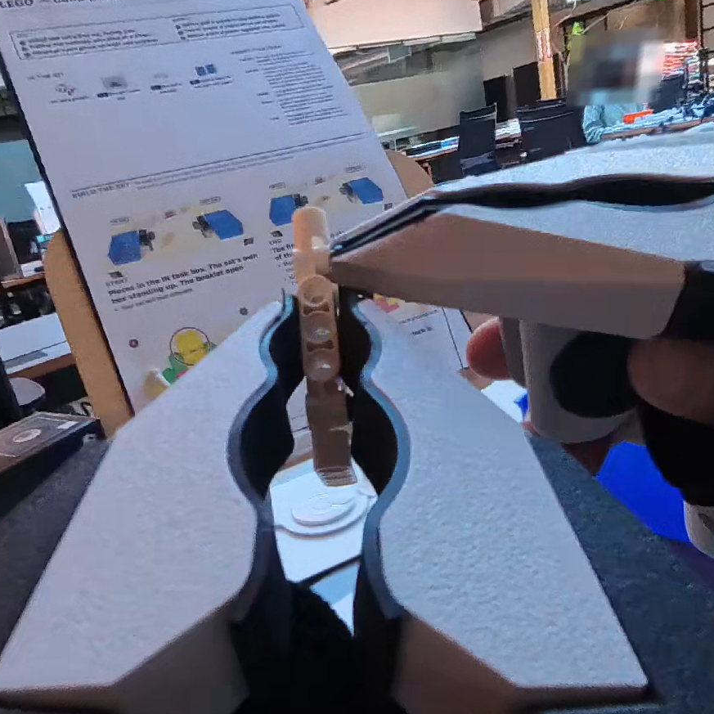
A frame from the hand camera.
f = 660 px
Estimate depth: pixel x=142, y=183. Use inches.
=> From the lens, pixel x=142, y=183 is about 20.4 inches away.
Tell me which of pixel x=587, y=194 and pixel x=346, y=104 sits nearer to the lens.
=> Of pixel x=346, y=104 and pixel x=587, y=194, the one nearer the lens is pixel x=587, y=194.
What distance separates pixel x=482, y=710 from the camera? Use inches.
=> The z-distance from the camera to pixel x=482, y=710 is 2.6 inches.
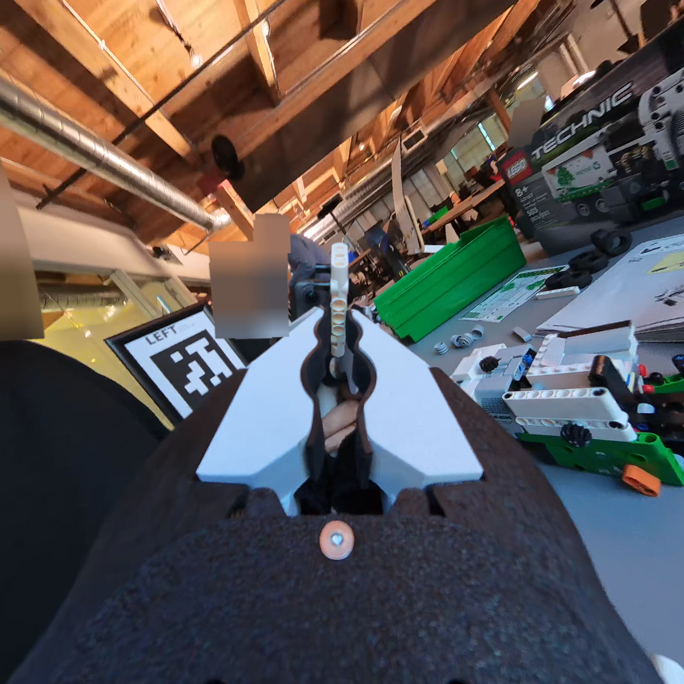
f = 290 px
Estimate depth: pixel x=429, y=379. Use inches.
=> From the lens, pixel x=429, y=379 is about 3.5 inches away.
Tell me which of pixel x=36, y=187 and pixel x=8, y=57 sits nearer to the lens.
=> Of pixel x=8, y=57 and pixel x=36, y=187, the one nearer the lens is pixel x=8, y=57.
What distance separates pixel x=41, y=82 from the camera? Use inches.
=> The z-distance from the camera to pixel x=41, y=82 is 86.0 inches.
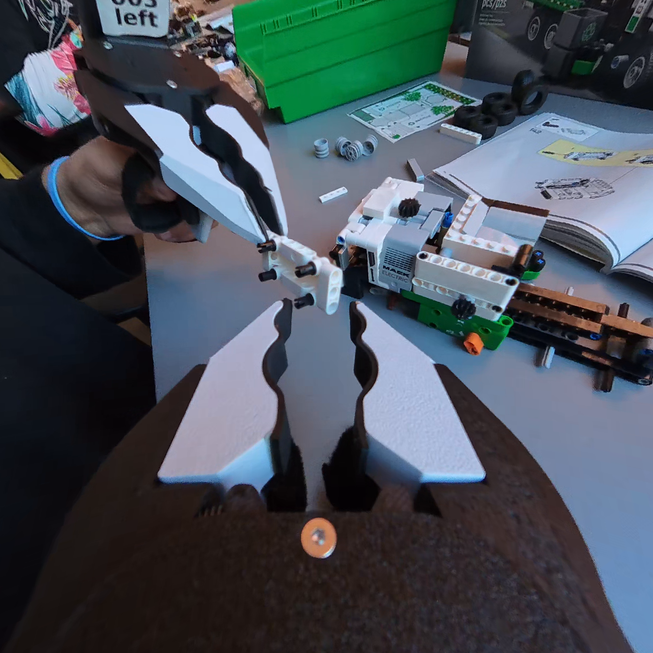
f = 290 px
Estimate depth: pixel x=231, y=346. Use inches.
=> From the lens, pixel x=231, y=346 is about 4.0 inches away.
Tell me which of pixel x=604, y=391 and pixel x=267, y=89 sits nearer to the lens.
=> Of pixel x=267, y=89 and pixel x=604, y=391, the one nearer the lens is pixel x=604, y=391.
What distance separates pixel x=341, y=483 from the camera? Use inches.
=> The z-distance from the camera to pixel x=341, y=483 is 6.7 inches.
